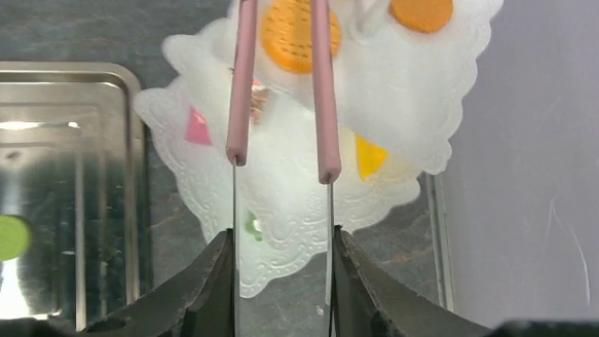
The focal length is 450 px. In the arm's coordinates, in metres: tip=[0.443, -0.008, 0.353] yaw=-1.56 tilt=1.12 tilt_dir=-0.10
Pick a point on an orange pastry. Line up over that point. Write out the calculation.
Orange pastry: pixel (420, 7)
Going straight down, the gripper lands at: (215, 273)
Offset right in the image ≈ 0.104 m
Offset up in the image ≈ 0.157 m
Image right, in the arm's axes = (cos(yaw), sin(yaw)) = (cos(-1.56), sin(-1.56)) = (0.011, -1.000)
Image up, in the arm's axes = (-sin(yaw), cos(yaw)) = (1.000, 0.011)
Move = offset right * image right + offset up * image up = 0.104 * (0.011, -1.000) + 0.157 * (1.000, 0.011) = (0.158, -0.102) m
Target = tip + move = (0.443, -0.008) + (0.158, -0.102) = (0.601, -0.110) m
Distance to move = sqrt(0.158^2 + (-0.102)^2) = 0.188 m
Lined up already (within 0.02 m)? 0.188 >= 0.02, so no
